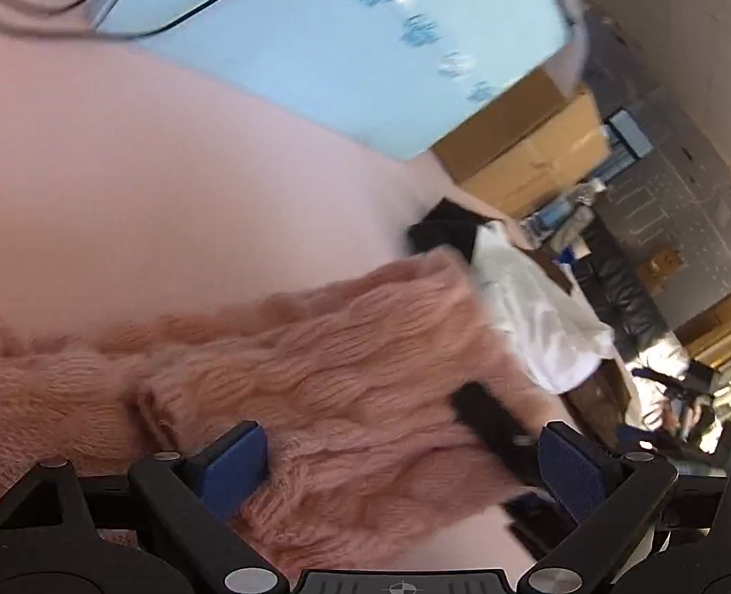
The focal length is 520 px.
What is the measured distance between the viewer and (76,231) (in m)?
0.200

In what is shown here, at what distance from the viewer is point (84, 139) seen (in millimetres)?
232

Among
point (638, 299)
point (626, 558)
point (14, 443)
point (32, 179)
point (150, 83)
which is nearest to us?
point (626, 558)

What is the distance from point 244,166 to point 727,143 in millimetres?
5398

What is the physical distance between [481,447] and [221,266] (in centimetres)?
16.1

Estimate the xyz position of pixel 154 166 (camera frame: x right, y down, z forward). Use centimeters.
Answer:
(-11.9, -7.2, 26.7)

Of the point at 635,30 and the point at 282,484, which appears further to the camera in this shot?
the point at 635,30

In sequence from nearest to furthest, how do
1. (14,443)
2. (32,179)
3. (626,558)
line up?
(626,558), (14,443), (32,179)

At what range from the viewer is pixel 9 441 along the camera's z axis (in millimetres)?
116

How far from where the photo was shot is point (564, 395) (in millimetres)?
596

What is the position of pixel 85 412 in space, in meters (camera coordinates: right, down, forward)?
(-0.080, 0.032, 0.129)

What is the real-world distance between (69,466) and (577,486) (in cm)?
11.2

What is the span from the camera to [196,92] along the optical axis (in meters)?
0.347

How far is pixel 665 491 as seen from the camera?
79 mm

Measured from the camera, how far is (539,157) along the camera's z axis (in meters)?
0.903

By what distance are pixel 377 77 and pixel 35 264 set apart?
1.283 ft

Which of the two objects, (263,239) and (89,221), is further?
(263,239)

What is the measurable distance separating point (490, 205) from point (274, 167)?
68.1 cm

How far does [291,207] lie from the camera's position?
36.2 cm

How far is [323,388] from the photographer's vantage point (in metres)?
0.168

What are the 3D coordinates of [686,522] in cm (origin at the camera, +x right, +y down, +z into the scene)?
(6.4, 4.6, 8.3)

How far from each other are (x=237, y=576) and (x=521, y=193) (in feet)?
3.438

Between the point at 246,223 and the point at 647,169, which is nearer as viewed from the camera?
the point at 246,223
